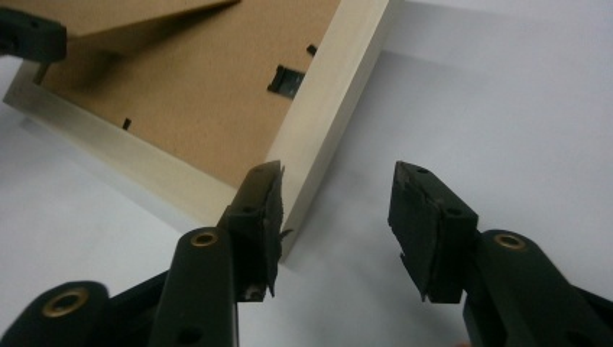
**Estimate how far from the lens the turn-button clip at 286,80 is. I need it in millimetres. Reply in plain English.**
153 mm or so.

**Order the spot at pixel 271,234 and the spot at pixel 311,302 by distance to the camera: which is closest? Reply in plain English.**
That's the spot at pixel 271,234.

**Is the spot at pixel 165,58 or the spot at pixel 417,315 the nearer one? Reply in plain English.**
The spot at pixel 417,315 is in front.

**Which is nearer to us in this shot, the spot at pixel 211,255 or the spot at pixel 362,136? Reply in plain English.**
The spot at pixel 211,255, it seems.

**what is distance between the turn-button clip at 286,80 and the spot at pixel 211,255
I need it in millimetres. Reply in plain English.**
Roughly 108 mm in a straight line.

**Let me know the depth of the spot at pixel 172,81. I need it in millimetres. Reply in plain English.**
Roughly 179 mm.

